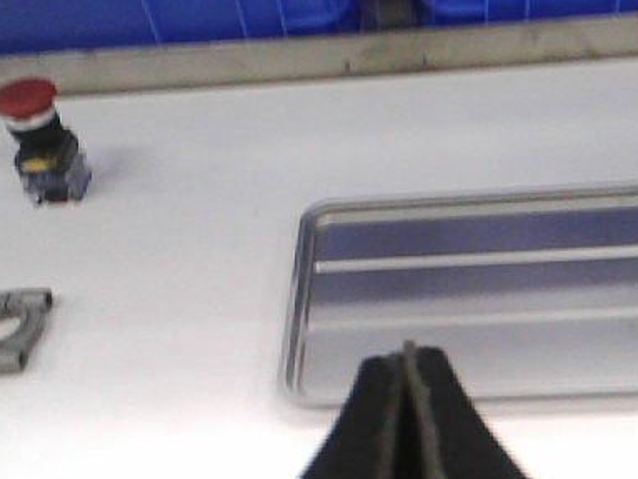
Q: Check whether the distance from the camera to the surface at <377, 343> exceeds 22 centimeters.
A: yes
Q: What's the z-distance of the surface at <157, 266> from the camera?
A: approx. 46.6 centimeters
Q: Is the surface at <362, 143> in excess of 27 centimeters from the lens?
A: yes
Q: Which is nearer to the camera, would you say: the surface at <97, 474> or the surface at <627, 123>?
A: the surface at <97, 474>
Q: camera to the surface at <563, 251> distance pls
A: approx. 42.3 centimeters
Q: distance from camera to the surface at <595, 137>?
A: approx. 49.6 centimeters
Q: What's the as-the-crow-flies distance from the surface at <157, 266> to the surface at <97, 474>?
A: approx. 12.8 centimeters
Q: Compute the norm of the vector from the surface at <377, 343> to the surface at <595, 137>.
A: approx. 20.9 centimeters
